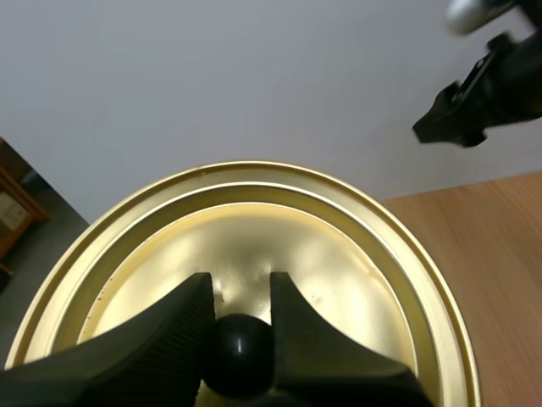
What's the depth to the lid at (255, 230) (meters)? Approximately 0.155 meters
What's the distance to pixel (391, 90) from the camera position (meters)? Approximately 0.430 meters
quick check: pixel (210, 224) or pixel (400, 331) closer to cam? Pixel (400, 331)
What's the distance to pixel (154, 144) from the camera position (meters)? Approximately 0.492 meters
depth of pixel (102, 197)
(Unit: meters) Approximately 0.567 meters
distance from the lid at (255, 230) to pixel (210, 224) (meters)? Approximately 0.022 meters
